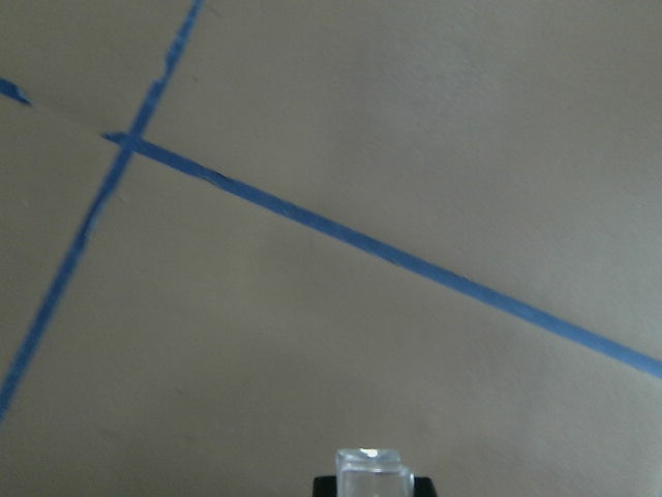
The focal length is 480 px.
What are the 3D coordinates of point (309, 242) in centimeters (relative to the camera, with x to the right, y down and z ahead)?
(-1.5, -0.3, 31.4)

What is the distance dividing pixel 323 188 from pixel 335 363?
0.114 meters

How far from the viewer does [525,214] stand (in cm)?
32.0

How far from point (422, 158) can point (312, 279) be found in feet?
0.360

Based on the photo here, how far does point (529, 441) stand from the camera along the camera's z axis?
11.82 inches

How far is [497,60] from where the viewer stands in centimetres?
33.4

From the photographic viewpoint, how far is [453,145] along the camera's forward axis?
1.066 ft

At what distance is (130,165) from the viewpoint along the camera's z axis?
31.9 centimetres

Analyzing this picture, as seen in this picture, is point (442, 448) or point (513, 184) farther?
point (513, 184)

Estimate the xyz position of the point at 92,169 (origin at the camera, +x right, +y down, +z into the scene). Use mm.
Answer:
(-159, -52, 318)

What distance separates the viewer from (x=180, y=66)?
329mm

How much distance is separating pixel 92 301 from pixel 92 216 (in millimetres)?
55

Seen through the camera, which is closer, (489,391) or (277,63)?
(489,391)

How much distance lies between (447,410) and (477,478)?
0.146 feet

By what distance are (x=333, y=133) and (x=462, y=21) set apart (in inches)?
4.85

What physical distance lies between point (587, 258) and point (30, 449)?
374 mm

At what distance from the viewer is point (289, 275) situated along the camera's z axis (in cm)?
31.1

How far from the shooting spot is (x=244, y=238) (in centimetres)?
31.4

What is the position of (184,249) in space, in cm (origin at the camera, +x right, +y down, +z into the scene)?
(-9.6, 0.1, 31.2)

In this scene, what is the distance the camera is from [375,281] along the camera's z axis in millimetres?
312
